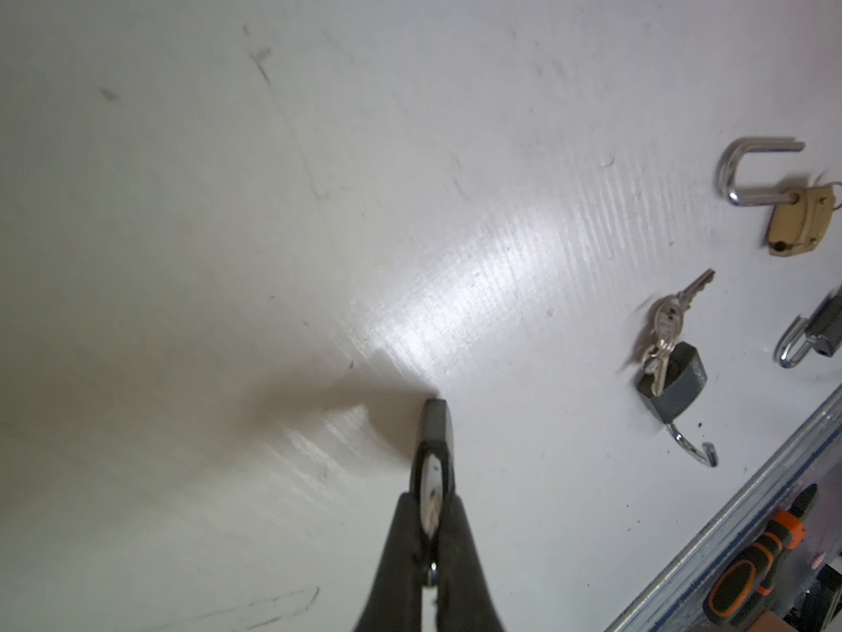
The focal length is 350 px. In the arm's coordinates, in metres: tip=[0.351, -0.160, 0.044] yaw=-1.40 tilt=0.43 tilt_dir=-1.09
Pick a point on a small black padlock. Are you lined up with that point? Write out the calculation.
Small black padlock: at (687, 376)
Going straight down, the gripper lands at: (390, 441)
Error right in the image ≈ 0.144 m
Error up in the image ≈ -0.001 m
Image right, in the arm's axes = (cos(yaw), sin(yaw)) = (cos(-1.40), sin(-1.40)) = (0.170, -0.985)
Image up, in the arm's axes = (-sin(yaw), cos(yaw)) = (0.985, 0.170)
Move = error right × image right + error up × image up = 0.144 × (0.170, -0.985) + (-0.001) × (0.985, 0.170) = (0.023, -0.142) m
New position = tip + move = (0.351, -0.160) + (0.023, -0.142) = (0.374, -0.302) m
Distance to move = √(0.023² + (-0.142)²) = 0.144 m
Lined up (within 0.02 m)? 0.144 ≥ 0.02, so no
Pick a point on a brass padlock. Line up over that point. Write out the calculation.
Brass padlock: at (799, 222)
Going straight down, the gripper lands at: (390, 441)
Error right in the image ≈ 0.199 m
Error up in the image ≈ 0.064 m
Image right, in the arm's axes = (cos(yaw), sin(yaw)) = (cos(-1.40), sin(-1.40)) = (0.170, -0.985)
Image up, in the arm's axes = (-sin(yaw), cos(yaw)) = (0.985, 0.170)
Move = error right × image right + error up × image up = 0.199 × (0.170, -0.985) + 0.064 × (0.985, 0.170) = (0.097, -0.185) m
New position = tip + move = (0.351, -0.160) + (0.097, -0.185) = (0.448, -0.345) m
Distance to move = √(0.097² + (-0.185)²) = 0.209 m
Lined up before the move (within 0.02 m)? 0.209 ≥ 0.02, so no
